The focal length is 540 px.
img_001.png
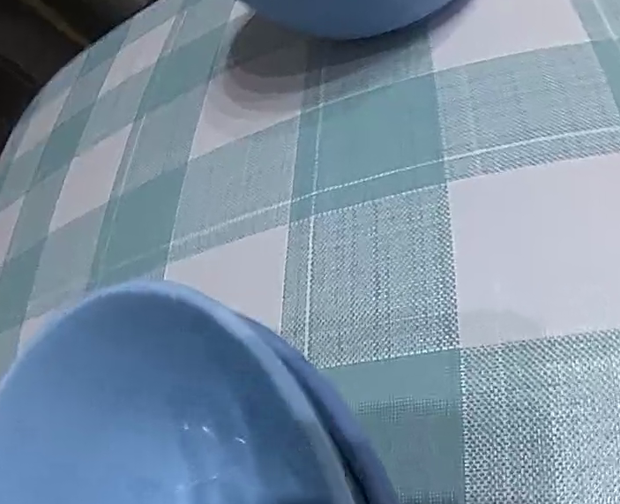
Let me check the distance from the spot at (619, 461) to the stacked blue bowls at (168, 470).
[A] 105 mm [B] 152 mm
B
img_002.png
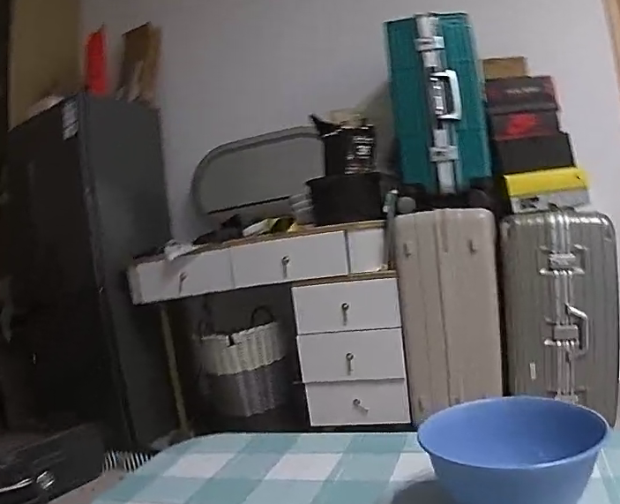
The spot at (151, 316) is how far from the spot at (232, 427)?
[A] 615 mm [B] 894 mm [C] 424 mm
A
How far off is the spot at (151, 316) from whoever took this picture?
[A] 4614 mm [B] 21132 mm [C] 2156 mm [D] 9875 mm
C
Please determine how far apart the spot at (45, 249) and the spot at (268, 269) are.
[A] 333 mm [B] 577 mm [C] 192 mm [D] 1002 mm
D
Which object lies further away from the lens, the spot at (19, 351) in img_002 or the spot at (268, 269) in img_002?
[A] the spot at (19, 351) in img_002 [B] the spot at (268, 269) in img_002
A
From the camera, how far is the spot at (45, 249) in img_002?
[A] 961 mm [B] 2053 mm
B
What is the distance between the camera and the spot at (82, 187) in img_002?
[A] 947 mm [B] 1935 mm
B
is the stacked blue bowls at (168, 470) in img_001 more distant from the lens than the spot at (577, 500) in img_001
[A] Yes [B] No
A
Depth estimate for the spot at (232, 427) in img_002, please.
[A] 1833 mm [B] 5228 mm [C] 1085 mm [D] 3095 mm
A
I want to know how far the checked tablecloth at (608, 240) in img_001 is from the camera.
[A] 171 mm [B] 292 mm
A
